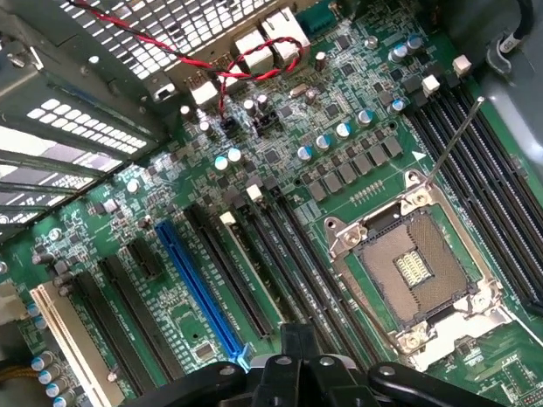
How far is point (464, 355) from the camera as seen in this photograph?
0.203m

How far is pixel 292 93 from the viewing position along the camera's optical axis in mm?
209

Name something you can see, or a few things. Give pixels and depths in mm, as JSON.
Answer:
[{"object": "ram", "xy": [250, 268], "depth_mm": 209}]

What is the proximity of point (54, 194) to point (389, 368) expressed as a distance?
193 mm

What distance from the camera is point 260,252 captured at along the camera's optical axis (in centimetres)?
20.9

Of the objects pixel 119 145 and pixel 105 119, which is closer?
pixel 105 119

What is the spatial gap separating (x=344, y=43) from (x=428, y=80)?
0.055 m

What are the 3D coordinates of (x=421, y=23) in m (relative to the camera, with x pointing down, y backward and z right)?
(-0.110, -0.208, 0.091)

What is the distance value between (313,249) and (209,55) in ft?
0.406

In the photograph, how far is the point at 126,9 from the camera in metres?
0.129

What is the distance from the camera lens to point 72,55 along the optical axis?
5.19 inches

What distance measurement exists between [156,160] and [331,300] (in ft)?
0.452

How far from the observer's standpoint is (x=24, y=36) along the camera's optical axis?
106 mm

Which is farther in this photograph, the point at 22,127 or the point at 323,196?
the point at 323,196

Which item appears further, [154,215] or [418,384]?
[154,215]

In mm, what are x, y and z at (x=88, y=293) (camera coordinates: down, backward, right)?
(53, -203, -109)

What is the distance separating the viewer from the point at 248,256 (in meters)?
0.203

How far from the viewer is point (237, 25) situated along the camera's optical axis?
0.177m
